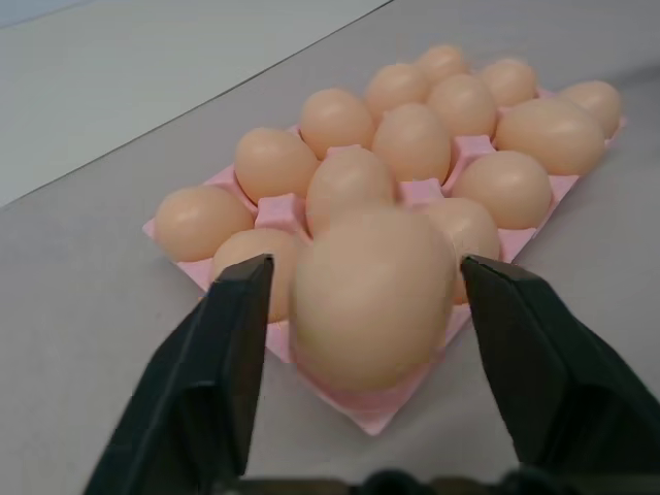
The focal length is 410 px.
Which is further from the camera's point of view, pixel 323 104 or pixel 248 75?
pixel 248 75

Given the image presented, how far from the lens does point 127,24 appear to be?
49.1cm

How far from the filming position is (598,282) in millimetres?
186

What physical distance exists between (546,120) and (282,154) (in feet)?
0.41

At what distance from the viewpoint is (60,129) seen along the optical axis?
313mm

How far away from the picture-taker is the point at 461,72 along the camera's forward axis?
261 millimetres

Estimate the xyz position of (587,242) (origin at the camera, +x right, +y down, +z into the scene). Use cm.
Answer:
(13.0, -0.3, 20.3)

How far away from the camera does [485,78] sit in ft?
0.80

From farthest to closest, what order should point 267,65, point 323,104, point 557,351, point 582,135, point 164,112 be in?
1. point 267,65
2. point 164,112
3. point 323,104
4. point 582,135
5. point 557,351

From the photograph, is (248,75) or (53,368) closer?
(53,368)

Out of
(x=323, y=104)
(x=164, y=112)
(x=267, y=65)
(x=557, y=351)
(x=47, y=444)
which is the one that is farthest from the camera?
(x=267, y=65)

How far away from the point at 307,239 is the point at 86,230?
140 millimetres

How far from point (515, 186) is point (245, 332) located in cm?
13.3

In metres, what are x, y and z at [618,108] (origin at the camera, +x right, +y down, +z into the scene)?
(0.158, -0.077, 0.219)

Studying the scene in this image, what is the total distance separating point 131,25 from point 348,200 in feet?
1.57

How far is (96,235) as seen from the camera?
0.22 metres

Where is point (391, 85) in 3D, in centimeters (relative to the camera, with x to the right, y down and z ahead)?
(3.6, -9.7, 23.7)

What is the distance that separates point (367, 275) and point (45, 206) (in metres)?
0.24

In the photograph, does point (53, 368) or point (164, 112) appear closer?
point (53, 368)

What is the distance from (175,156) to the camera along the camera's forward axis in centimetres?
27.5

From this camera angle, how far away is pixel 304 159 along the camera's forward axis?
200mm

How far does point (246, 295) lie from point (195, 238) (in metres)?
0.10

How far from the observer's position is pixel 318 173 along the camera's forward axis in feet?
0.58
